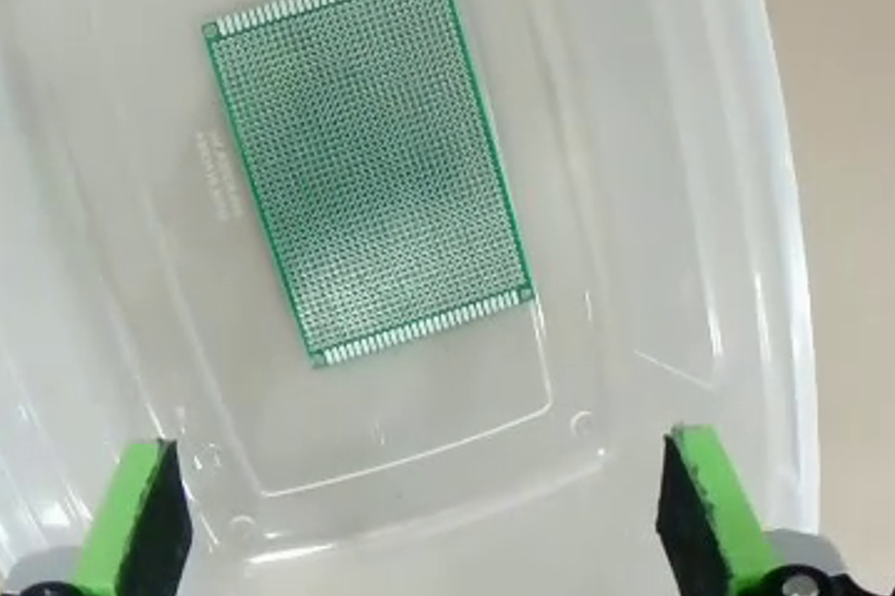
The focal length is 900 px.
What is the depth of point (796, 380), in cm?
21.5
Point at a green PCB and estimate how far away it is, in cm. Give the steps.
Position in the image: (357, 113)
Opposite edges: (256, 196), (490, 127)
Size in the image = √((490 - 256)² + (196 - 127)²) = 244 px
True size ≈ 7.9 cm
Depth = focal length × true size / size in the image = 900 × 7.9 / 244 = 29.1 cm
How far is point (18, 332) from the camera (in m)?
0.28
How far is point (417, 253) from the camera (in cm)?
29.8
